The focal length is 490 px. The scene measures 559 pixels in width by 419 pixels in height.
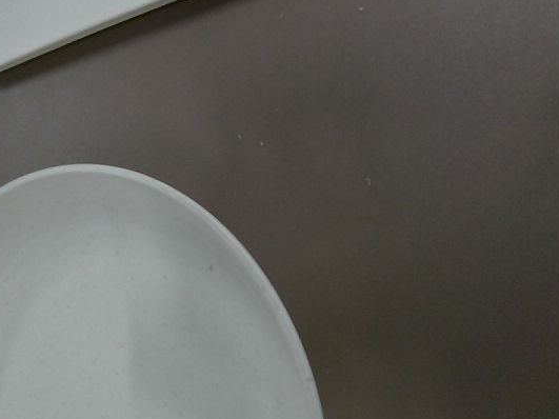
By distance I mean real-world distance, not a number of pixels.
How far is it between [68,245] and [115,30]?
0.602 feet

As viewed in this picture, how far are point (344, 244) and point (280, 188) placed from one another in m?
0.05

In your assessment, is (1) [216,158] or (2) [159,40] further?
(2) [159,40]

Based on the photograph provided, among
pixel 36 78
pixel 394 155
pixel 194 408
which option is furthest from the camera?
pixel 36 78

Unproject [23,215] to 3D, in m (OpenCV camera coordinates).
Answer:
(-0.103, 0.002, 0.196)

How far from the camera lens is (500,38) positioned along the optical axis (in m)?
0.23

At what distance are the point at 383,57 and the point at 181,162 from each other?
12.9 centimetres

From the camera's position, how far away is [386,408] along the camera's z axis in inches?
8.95

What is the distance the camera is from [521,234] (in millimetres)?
214

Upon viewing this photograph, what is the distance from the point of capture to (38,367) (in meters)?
0.21

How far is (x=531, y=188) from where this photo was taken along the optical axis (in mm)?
215

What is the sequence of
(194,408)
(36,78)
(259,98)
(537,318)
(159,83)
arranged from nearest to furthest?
(194,408) → (537,318) → (259,98) → (159,83) → (36,78)

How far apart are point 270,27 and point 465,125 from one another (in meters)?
0.12

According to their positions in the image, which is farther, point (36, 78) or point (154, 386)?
point (36, 78)

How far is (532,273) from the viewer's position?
0.21m

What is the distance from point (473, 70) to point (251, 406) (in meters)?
0.18

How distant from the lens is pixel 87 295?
200mm

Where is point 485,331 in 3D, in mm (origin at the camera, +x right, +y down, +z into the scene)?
(91, 53, 215)

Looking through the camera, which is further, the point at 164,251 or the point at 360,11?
the point at 360,11

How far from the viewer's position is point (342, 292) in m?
0.24

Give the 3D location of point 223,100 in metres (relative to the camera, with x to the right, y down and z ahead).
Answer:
(-0.032, -0.064, 0.282)

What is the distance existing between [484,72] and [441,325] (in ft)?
0.39

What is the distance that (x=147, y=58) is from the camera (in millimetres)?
308
